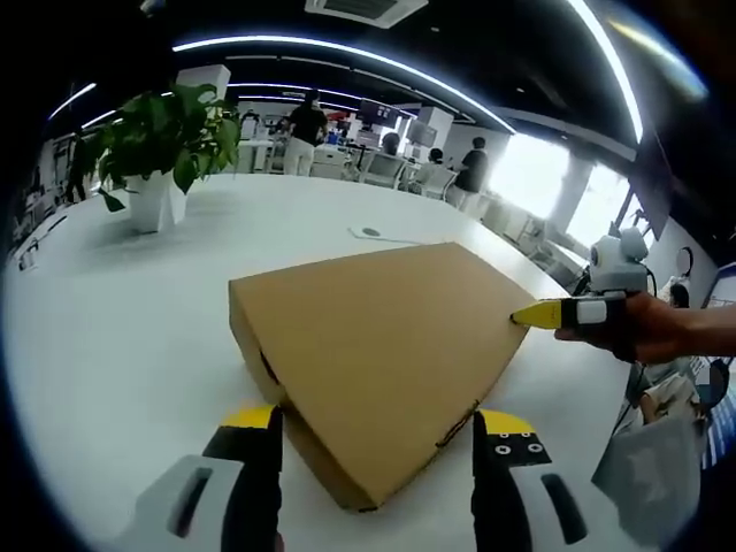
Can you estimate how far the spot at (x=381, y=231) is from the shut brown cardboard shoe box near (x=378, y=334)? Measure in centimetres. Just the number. 44.4
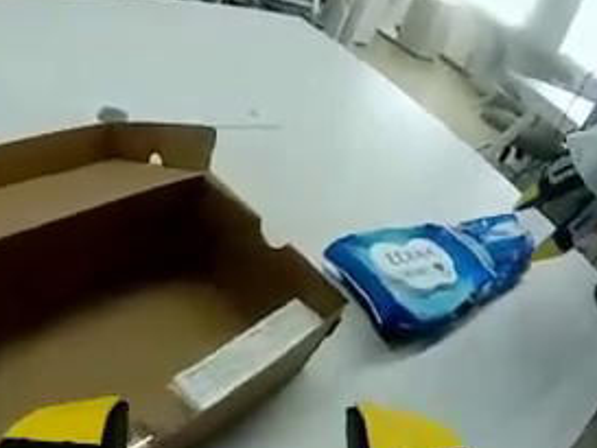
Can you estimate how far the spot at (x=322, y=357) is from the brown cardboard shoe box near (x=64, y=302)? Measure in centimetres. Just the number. 21.3
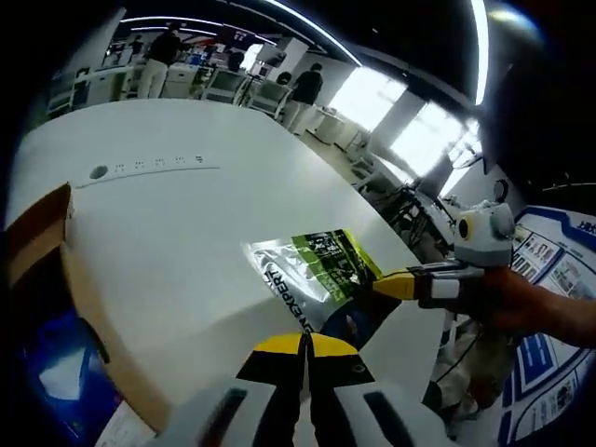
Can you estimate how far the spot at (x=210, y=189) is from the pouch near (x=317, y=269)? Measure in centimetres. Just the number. 23.2
